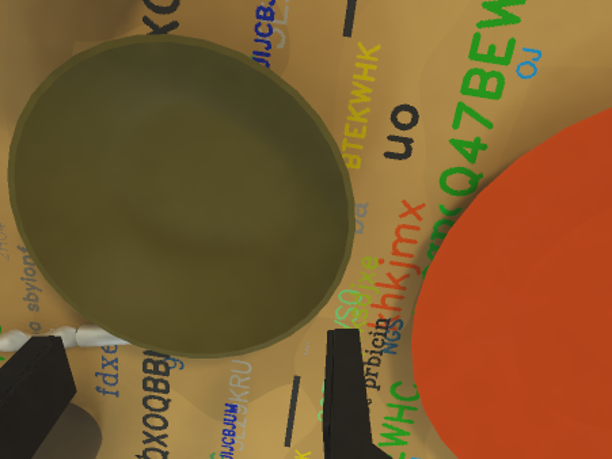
**How far is the drill bit seen at (68,334) displaced sideways from the gripper fingers?
1. right: 113 mm
2. left: 113 mm**
2

**How far is the plate seen at (567,298) displaced sideways from the gripper fingers?
1. left: 160 mm
2. right: 160 mm**
2

**How far is the bowl seen at (181,196) displaced sideways from the gripper fingers?
1. left: 40 mm
2. right: 40 mm**
1

**How far is the surface at (524,10) displaced sideways from the gripper fingers?
1. right: 120 mm
2. left: 120 mm**
1

**How far is the surface at (514,344) displaced sideways from the gripper fingers?
1. left: 137 mm
2. right: 137 mm**
2

**How far is the plate seen at (567,298) beyond where the jaws currently end, along the gripper axis?
1. 158 mm
2. 109 mm**
2

**How far ahead of the fingertips, along the gripper's axis, is the drill bit seen at (68,334)?
1. 115 mm
2. 166 mm**
1

**The bowl seen at (181,196) — how far ahead of the fingertips along the approach axis?
1. 493 mm
2. 240 mm
3. 117 mm
4. 1012 mm**
3

